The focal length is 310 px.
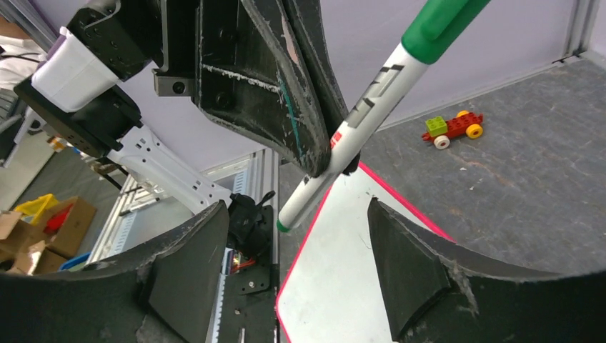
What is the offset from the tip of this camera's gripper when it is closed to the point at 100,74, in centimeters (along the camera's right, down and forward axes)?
(-20.0, -11.5, 15.7)

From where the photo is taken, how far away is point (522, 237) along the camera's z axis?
1.507 ft

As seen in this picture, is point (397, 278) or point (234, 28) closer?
point (397, 278)

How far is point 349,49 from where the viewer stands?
2.211 ft

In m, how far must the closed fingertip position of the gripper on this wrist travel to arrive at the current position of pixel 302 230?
0.49

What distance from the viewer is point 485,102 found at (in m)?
0.66

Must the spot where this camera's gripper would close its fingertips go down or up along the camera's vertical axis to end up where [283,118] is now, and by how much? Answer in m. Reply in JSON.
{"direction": "up", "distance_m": 0.038}

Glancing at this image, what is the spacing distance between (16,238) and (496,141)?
287.7 cm

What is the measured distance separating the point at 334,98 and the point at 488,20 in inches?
27.93

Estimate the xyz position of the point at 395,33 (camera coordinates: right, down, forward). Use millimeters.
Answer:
(200, -295, 653)

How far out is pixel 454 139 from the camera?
2.061 ft

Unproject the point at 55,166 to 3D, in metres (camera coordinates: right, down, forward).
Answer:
(-3.051, -0.071, 3.793)

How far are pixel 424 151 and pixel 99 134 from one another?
576 millimetres

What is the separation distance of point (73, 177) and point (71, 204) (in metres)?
1.02

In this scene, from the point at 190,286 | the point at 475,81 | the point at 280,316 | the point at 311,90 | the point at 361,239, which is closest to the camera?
the point at 190,286

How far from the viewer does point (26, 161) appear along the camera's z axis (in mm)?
3738

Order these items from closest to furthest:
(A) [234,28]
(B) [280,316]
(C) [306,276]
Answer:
(A) [234,28] → (C) [306,276] → (B) [280,316]

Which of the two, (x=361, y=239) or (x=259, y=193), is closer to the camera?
(x=361, y=239)

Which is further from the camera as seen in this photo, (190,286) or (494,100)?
(494,100)

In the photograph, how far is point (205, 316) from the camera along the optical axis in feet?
0.35

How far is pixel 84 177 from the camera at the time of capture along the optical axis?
320.9 centimetres

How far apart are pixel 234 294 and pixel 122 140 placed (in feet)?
1.12

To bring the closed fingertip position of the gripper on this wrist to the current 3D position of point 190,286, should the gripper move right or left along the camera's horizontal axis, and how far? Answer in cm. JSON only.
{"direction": "left", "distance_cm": 3.1}

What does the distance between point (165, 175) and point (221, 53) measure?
0.39 meters

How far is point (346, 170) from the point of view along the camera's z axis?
11.5cm

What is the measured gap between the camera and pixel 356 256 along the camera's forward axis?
37.3cm

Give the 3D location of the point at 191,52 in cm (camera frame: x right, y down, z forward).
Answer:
(-5.5, -6.1, 15.6)
